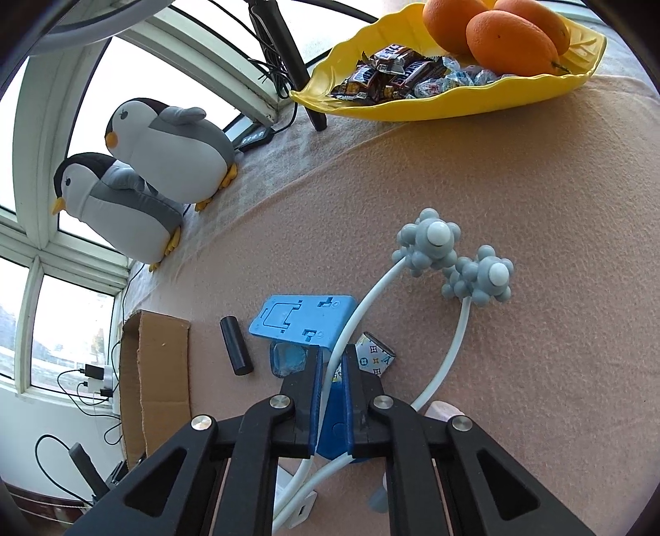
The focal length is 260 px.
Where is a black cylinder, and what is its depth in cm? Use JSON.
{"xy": [236, 346], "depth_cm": 19.4}
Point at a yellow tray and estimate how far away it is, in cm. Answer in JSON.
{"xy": [454, 103], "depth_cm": 9.9}
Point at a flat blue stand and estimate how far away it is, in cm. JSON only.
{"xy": [303, 316], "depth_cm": 16.0}
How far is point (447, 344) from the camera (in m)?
0.119
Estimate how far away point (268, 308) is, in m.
0.186
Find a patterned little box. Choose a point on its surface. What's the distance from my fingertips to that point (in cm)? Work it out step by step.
Where the fingertips would meet: pixel (333, 357), depth ≈ 12.9 cm
Patterned little box: pixel (373, 355), depth ≈ 13.1 cm
Ahead = object depth − fingertip depth = 13.1 − 12.9 = 0.2 cm
Right of the fingertips ≈ 2.1 cm
Down from the fingertips ≈ 0.0 cm
Straight-line distance = √(ahead² + right² + down²) = √(0.2² + 2.1² + 0.0²) = 2.1 cm
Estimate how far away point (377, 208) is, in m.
0.165
